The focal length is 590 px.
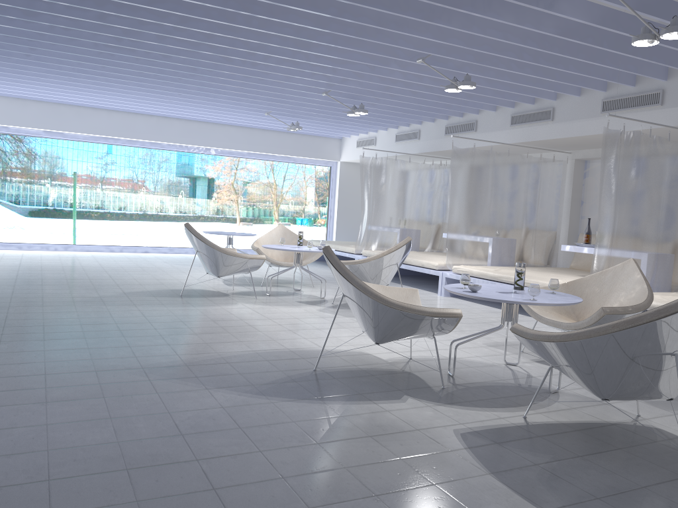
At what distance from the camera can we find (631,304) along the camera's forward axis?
4.06 metres

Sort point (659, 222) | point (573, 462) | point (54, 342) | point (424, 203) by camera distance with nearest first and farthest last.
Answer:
point (573, 462) < point (54, 342) < point (659, 222) < point (424, 203)

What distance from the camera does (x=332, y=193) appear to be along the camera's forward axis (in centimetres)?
1221

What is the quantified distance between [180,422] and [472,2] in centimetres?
346

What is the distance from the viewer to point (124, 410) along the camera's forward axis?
8.77 ft

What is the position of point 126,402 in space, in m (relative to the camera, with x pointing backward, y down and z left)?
(-2.78, 0.70, 1.00)

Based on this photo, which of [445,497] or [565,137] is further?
[565,137]

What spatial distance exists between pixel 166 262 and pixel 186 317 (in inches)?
176

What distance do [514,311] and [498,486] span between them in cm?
160

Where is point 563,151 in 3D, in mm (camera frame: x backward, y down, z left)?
(-8161, -1431, -3115)

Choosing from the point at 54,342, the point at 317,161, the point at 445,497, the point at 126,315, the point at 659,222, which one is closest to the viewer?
the point at 445,497

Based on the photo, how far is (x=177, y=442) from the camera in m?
2.36

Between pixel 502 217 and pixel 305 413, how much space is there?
547cm

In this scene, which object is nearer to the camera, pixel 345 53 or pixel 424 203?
pixel 345 53

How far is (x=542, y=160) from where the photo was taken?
7.87m

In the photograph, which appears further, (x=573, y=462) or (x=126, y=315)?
(x=126, y=315)

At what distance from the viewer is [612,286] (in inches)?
170

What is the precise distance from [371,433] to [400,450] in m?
0.20

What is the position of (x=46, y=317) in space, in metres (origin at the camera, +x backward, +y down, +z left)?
(-4.59, 0.49, 2.29)

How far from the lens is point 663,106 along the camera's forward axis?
5828mm

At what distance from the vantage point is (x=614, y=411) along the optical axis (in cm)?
311

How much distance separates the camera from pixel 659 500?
2.11 m

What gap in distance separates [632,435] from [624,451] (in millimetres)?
246
